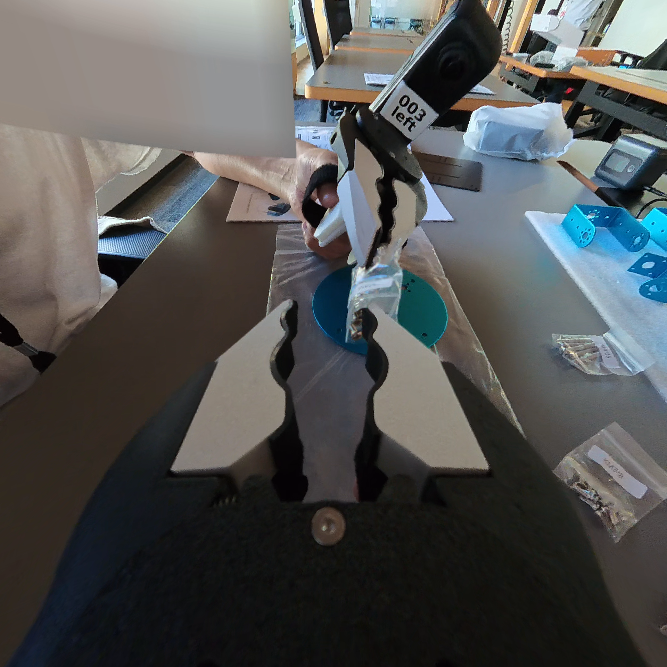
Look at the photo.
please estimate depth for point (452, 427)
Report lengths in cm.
Approx. 7.2 cm.
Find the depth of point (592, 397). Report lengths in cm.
Approx. 19.8 cm.
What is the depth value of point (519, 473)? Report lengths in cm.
Approx. 6.2 cm.
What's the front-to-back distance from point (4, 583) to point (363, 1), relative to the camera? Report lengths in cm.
Approx. 486.7 cm.
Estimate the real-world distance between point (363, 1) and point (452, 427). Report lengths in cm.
Approx. 773.5 cm.
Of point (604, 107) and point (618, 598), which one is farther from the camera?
Point (604, 107).
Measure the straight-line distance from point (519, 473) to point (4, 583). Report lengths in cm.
Approx. 21.5 cm.
